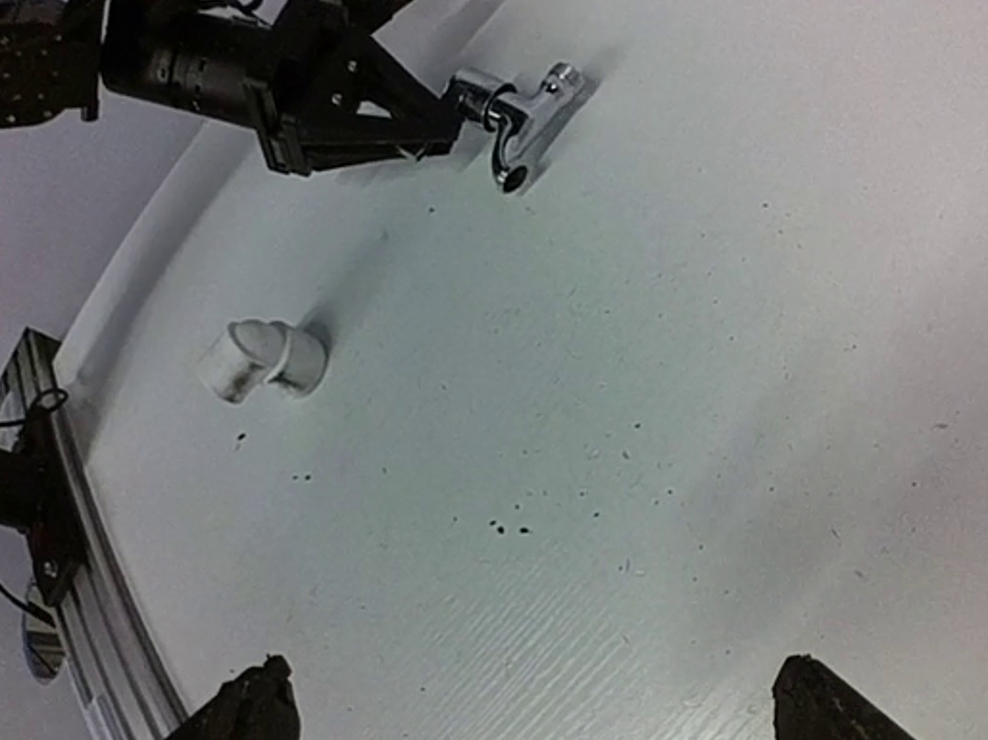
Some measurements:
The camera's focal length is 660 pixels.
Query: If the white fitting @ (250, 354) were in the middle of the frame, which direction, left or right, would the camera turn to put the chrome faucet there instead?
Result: right
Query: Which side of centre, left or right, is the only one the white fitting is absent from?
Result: right
